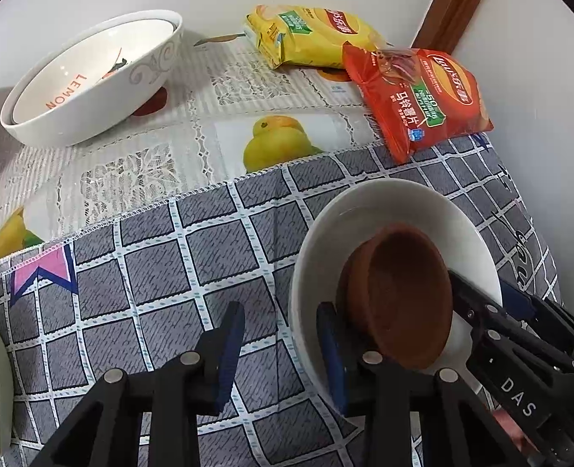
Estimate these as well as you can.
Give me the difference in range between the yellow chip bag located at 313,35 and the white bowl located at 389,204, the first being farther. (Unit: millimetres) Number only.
80
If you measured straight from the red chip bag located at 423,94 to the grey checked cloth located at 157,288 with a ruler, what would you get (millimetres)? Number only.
256
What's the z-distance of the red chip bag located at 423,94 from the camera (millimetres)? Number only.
184
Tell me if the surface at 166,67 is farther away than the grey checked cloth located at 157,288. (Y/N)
Y
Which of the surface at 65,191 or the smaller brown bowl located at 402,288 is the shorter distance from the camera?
smaller brown bowl located at 402,288
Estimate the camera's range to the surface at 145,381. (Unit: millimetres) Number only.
63
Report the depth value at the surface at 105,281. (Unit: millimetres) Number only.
133
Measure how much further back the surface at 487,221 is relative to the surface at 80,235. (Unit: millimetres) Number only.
57
